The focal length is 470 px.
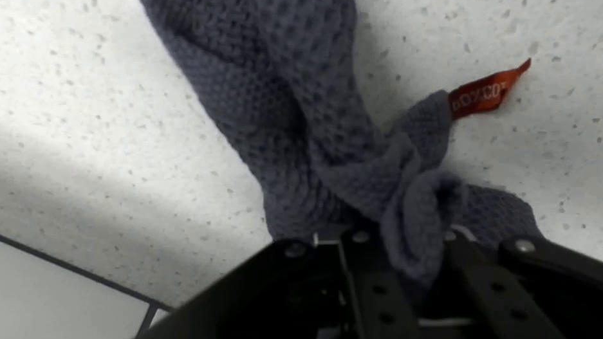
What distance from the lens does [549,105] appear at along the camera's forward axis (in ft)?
0.580

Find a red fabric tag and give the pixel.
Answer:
(481, 93)

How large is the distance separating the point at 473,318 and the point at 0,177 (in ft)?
0.787

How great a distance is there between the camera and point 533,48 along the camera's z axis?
0.165m

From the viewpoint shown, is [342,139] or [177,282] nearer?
[342,139]

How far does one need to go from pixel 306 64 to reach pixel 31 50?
0.126m

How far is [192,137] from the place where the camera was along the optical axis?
0.682 ft

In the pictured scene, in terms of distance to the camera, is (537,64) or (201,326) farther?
(537,64)

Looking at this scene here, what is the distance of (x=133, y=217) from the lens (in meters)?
0.244

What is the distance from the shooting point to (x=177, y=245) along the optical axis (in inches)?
9.96

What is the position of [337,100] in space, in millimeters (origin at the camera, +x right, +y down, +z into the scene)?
(11, -21, 142)

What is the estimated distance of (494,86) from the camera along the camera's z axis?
174 mm

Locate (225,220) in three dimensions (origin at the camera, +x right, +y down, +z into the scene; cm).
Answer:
(-3.8, 2.6, 23.7)

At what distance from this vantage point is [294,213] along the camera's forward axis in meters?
0.164

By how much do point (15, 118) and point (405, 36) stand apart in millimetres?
177

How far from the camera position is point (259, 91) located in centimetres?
15.4

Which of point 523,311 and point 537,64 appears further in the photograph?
point 537,64
